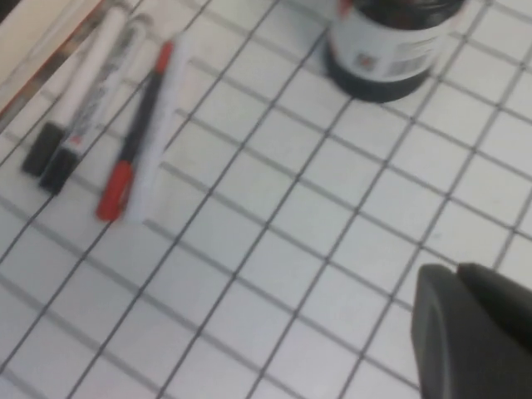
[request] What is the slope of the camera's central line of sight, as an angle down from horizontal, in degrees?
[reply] about 69 degrees
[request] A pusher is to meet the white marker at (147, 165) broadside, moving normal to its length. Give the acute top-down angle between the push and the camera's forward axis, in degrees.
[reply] about 80 degrees
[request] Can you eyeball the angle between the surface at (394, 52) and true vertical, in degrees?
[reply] about 0 degrees
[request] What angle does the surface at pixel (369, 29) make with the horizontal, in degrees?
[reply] about 88 degrees
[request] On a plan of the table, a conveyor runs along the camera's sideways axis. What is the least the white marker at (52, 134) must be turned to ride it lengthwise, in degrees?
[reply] about 70 degrees
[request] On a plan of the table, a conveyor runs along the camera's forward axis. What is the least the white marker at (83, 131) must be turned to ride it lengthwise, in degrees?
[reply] about 24 degrees
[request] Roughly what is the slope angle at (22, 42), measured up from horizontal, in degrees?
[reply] about 84 degrees
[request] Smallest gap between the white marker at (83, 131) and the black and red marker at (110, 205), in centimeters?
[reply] about 1.3 centimeters
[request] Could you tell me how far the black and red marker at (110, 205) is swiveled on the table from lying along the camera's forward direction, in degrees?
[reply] about 17 degrees
